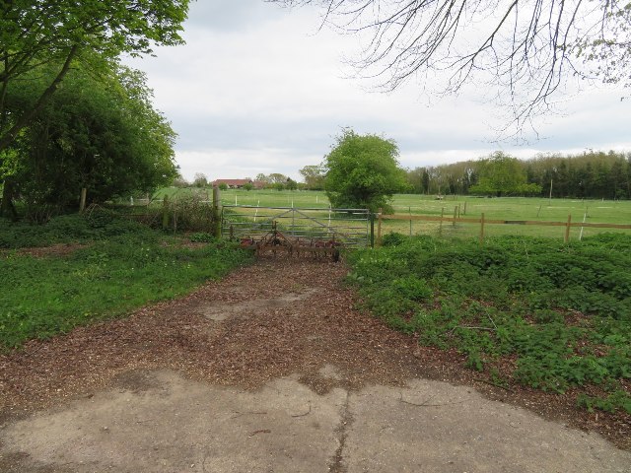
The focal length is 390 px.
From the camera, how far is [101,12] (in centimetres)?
1036

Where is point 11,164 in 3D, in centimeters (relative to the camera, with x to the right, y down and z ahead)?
(-1296, -309, 1683)

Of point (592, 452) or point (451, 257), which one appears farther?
point (451, 257)

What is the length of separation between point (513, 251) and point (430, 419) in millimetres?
7277

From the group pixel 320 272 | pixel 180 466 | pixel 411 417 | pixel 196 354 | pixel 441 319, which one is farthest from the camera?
pixel 320 272

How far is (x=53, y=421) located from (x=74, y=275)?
225 inches

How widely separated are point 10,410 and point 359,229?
11.3 meters

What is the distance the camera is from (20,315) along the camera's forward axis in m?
6.04

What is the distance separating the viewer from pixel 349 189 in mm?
26406

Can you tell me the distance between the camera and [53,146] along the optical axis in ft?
52.1

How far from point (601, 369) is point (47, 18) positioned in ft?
43.7

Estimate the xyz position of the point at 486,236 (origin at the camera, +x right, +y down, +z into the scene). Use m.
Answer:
(7.24, 0.02, 16.72)

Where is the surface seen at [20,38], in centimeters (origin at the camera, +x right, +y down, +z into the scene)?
(-756, -506, 1011)

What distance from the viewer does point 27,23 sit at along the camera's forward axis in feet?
32.5

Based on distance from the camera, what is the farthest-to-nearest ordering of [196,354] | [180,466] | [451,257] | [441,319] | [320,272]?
[320,272]
[451,257]
[441,319]
[196,354]
[180,466]

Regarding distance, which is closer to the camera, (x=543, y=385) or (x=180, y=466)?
(x=180, y=466)

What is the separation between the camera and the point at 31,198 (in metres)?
16.0

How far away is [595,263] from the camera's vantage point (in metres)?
7.51

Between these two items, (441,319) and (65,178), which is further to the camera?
(65,178)

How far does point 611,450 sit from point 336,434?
7.67ft

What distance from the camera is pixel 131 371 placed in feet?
15.4

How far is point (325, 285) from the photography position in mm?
9312

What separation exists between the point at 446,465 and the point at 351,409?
3.52 ft
